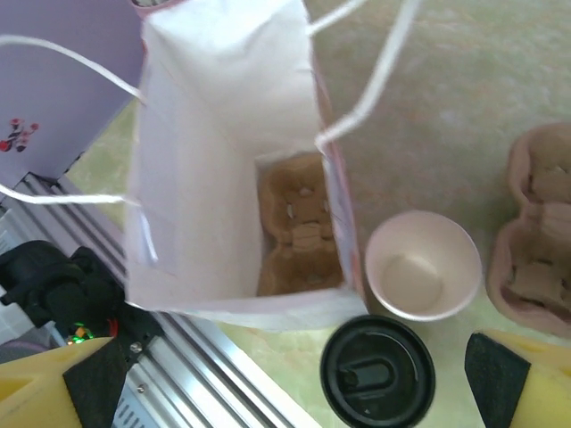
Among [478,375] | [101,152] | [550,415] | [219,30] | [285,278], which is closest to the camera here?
[550,415]

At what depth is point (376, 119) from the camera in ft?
1.57

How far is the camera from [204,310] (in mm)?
184

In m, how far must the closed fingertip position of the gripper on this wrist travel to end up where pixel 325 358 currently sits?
0.20

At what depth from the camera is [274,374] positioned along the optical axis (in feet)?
1.31

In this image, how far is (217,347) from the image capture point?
1.400 feet

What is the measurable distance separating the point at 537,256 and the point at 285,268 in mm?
264

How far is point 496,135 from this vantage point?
427mm

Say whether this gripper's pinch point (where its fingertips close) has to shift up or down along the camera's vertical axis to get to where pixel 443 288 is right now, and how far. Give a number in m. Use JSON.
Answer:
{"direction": "down", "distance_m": 0.043}

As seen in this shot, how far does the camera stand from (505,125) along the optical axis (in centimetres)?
42.8

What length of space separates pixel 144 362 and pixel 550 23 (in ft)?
2.28

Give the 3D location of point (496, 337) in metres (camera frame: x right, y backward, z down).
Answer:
(0.050, -0.083, 0.030)

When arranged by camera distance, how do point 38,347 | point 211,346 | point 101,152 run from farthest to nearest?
point 101,152, point 38,347, point 211,346

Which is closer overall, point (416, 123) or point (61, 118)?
point (416, 123)

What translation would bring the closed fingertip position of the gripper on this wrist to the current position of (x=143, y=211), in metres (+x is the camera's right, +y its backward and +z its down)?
(-0.086, -0.110, -0.038)

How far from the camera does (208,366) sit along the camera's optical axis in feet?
1.38

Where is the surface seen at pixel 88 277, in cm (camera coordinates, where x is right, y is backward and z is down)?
(-25.4, -44.0, 8.1)

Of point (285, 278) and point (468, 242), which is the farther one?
point (285, 278)

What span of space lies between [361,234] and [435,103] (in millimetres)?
206

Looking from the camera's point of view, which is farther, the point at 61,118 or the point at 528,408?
the point at 61,118

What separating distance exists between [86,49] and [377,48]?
48.7cm

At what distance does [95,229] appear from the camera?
0.54 metres

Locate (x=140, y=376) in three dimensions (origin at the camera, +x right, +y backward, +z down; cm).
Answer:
(-18.8, -43.9, 20.7)

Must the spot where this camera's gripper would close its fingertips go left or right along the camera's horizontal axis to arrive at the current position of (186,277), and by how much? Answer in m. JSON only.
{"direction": "left", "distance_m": 0.071}

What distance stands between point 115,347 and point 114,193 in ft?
1.72

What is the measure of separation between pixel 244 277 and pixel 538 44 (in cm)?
48.3

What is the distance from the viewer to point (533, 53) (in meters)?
0.45
